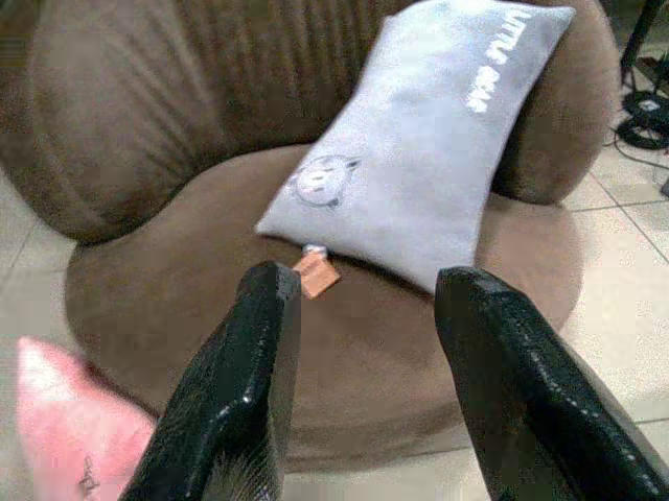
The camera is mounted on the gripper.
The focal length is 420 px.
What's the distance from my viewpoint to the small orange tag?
roughly 0.520 m
